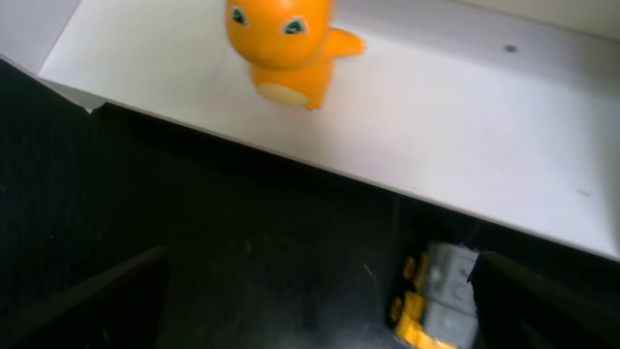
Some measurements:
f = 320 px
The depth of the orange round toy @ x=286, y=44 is 17.9 cm.
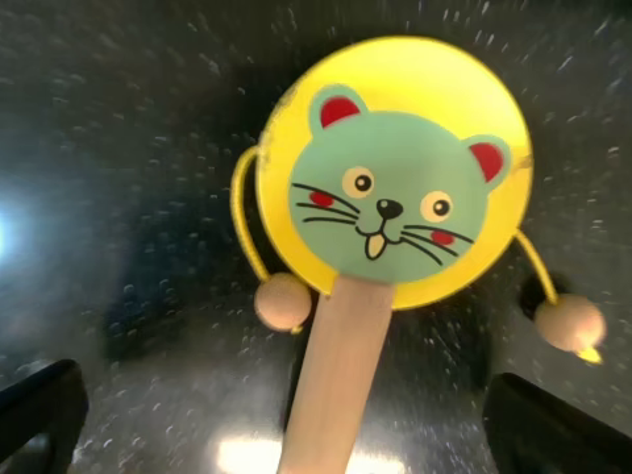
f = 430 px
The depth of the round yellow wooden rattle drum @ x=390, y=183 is 8.3 cm.
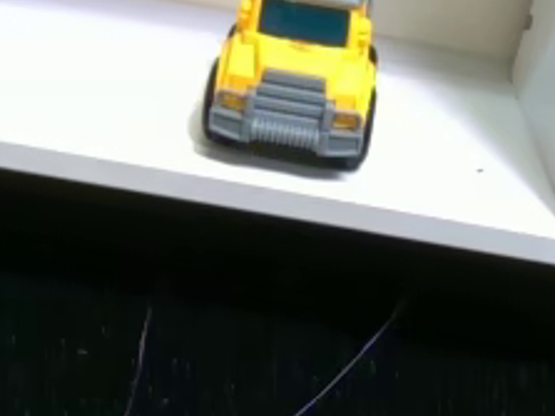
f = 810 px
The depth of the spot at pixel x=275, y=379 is 34.4 cm.
